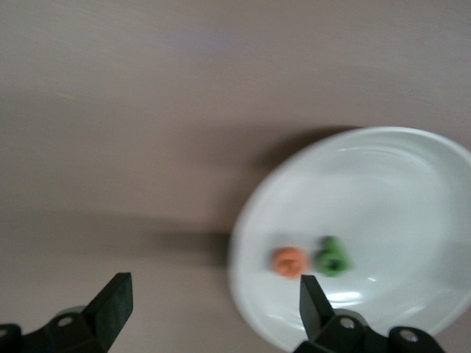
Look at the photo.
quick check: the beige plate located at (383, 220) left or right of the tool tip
Right, no doubt.
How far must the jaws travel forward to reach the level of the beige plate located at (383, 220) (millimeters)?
That'd be 60 millimeters.
